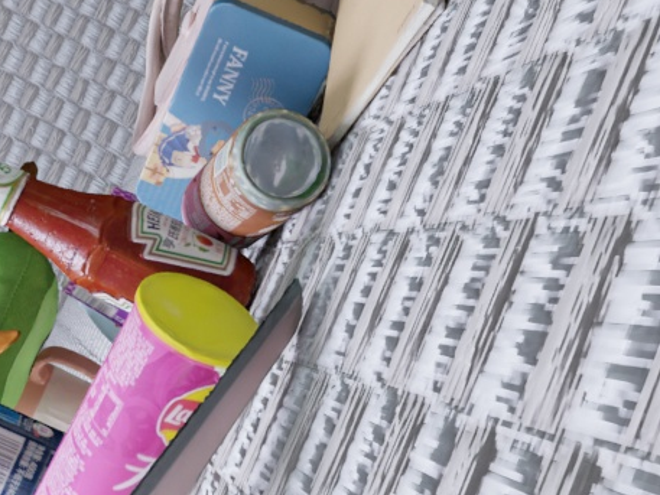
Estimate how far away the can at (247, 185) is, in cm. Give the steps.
Opposite edges: (199, 231), (313, 122)
Actual size ≈ 9.3 cm
Apparent size = √((313 - 199)² + (231 - 122)²) = 158 px
Focal length ≈ 1330 px
Distance from the camera = focal length × actual size / apparent size = 1330 × 9.3 / 158 = 78.3 cm
